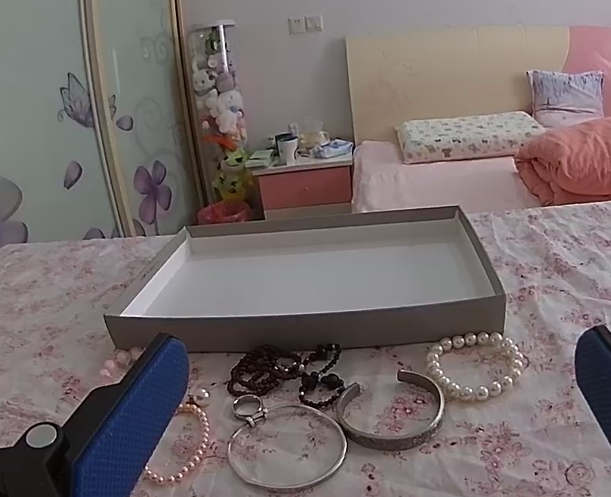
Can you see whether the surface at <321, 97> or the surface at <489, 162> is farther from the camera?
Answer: Between the surface at <321, 97> and the surface at <489, 162>, the one lying at greater depth is the surface at <321, 97>.
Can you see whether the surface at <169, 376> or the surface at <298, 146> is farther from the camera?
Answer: Between the surface at <169, 376> and the surface at <298, 146>, the one lying at greater depth is the surface at <298, 146>.
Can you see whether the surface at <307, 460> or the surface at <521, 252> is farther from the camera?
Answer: Between the surface at <307, 460> and the surface at <521, 252>, the one lying at greater depth is the surface at <521, 252>.
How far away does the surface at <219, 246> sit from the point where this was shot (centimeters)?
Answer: The picture puts the surface at <219, 246> at a depth of 55.0 centimeters.
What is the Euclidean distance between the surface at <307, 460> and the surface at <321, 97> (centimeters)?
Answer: The estimated distance from the surface at <321, 97> to the surface at <307, 460> is 225.5 centimeters.
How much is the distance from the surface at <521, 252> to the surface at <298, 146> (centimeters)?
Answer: In the real scene, the surface at <521, 252> and the surface at <298, 146> are separated by 190.9 centimeters, point to point.
